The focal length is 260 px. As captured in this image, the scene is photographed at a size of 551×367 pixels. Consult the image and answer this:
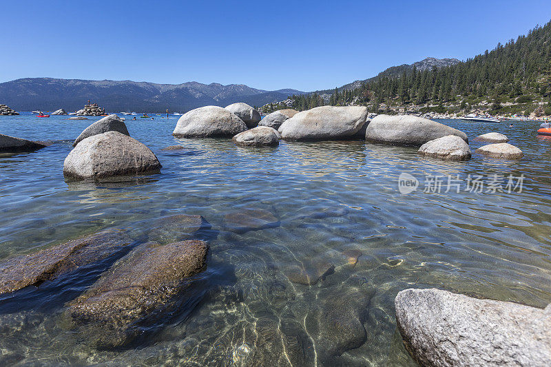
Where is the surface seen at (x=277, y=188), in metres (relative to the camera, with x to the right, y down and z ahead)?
(0.05, 0.13, 7.21)

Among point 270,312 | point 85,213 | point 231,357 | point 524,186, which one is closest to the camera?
point 231,357

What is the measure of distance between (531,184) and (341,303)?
341 inches

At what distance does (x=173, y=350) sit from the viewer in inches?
91.7

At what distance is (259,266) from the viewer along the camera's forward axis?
11.7ft

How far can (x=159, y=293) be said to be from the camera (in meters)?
2.90

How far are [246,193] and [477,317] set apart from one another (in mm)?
5326

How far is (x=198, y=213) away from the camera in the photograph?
5.36m

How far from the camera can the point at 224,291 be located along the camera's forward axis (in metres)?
3.08

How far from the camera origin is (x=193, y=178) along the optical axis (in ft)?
26.9

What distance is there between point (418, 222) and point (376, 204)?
1.06m

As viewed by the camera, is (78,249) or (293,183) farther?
(293,183)

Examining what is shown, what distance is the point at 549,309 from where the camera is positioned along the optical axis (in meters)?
1.90

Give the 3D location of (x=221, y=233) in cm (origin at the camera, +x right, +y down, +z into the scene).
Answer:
(-93, 86, 448)

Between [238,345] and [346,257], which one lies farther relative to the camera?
[346,257]

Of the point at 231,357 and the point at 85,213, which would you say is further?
the point at 85,213

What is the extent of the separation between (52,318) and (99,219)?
267cm

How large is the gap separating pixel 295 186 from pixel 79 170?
6.48 metres

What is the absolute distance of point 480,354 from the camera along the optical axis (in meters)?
1.93

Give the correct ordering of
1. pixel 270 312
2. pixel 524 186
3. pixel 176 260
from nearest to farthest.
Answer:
pixel 270 312 < pixel 176 260 < pixel 524 186

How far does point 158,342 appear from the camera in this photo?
240 cm

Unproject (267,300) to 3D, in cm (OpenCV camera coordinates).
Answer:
(-9, 135, 299)

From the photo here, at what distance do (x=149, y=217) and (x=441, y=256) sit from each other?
5.05 meters
